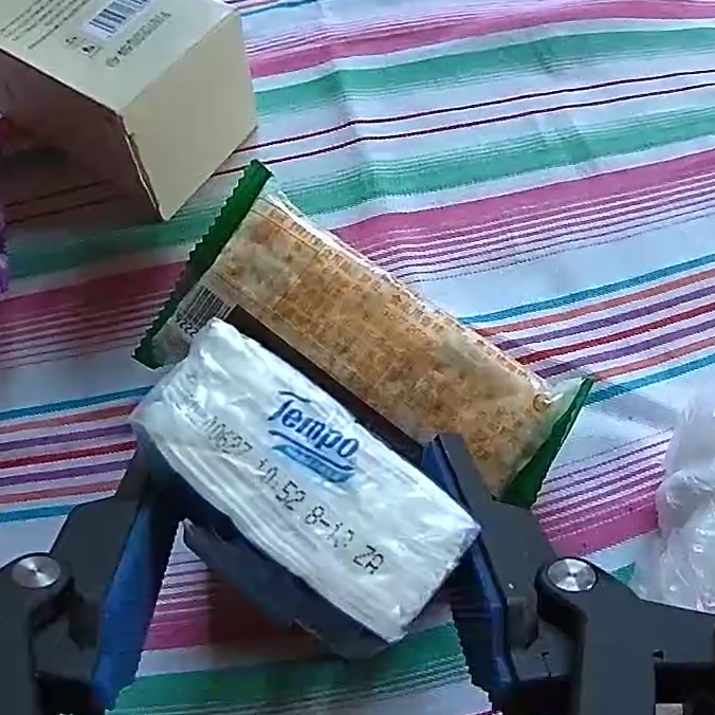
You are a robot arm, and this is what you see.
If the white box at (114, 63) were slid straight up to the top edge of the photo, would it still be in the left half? yes
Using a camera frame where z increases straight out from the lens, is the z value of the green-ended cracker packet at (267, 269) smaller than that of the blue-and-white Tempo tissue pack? no
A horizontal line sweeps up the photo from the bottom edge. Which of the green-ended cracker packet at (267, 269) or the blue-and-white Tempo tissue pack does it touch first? the blue-and-white Tempo tissue pack
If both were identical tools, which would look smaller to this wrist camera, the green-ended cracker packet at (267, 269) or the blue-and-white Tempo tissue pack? the green-ended cracker packet
